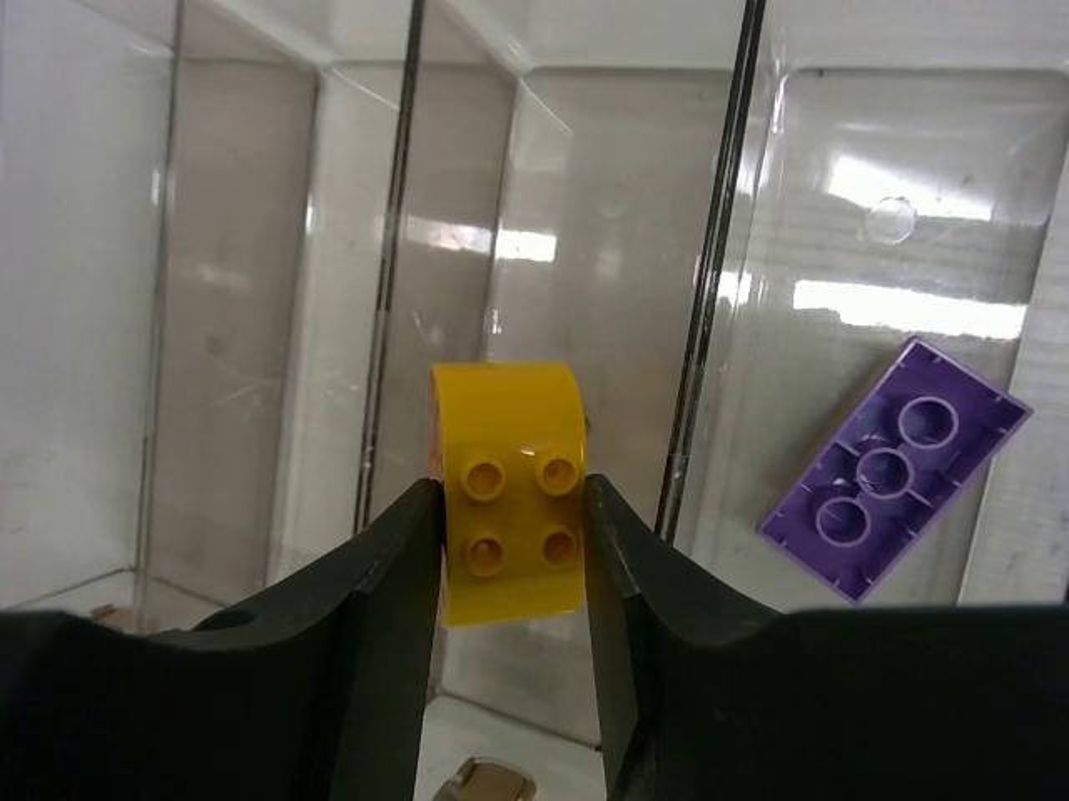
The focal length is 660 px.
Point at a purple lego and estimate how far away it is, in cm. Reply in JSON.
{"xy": [932, 421], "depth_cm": 16.1}
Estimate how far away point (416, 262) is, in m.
0.174
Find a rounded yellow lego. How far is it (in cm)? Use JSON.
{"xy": [506, 429], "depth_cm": 13.9}
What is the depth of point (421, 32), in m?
0.157
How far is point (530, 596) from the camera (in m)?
0.144
